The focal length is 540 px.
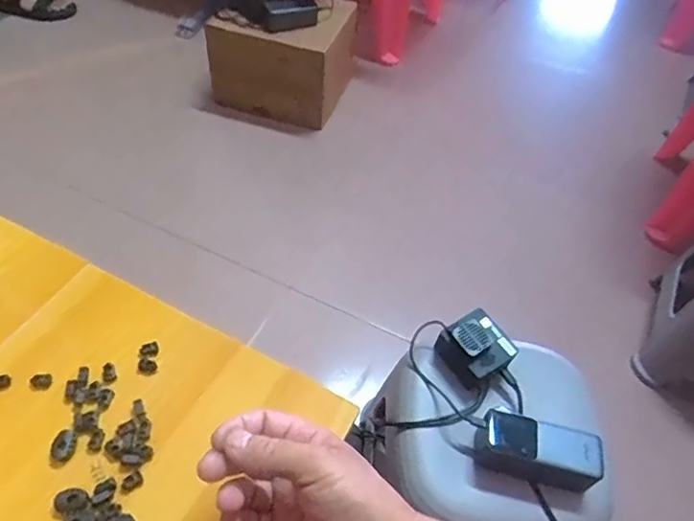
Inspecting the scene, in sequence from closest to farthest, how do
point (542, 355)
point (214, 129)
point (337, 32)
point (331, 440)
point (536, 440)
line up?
point (331, 440)
point (536, 440)
point (542, 355)
point (337, 32)
point (214, 129)

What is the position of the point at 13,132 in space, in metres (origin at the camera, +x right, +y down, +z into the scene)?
(-0.906, -0.348, 1.479)

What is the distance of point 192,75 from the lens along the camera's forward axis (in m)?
1.47

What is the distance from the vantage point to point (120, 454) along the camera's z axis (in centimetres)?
41.6

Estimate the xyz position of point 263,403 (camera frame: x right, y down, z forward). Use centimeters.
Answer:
(-6.9, 11.8, 44.8)

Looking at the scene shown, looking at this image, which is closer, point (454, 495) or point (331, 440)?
point (331, 440)

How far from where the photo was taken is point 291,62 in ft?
4.26

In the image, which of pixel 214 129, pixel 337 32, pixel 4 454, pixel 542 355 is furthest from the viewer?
pixel 214 129

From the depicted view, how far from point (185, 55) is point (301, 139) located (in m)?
0.42

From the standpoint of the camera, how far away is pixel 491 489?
2.030 feet

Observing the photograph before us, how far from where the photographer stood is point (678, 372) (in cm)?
99.2

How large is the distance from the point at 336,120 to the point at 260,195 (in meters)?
0.32

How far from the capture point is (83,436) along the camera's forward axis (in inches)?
16.74

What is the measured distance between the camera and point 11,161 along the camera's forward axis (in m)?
1.49

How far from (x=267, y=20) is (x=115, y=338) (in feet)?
3.44

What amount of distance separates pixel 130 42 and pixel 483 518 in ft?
5.22

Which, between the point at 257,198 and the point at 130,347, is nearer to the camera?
the point at 130,347

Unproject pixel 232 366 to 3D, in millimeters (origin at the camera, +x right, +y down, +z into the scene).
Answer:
(-97, 90, 461)

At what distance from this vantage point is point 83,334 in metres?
0.48

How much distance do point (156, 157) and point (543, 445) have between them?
1261mm

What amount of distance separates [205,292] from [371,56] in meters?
0.92

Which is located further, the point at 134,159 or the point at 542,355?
the point at 134,159

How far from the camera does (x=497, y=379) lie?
70.1 cm
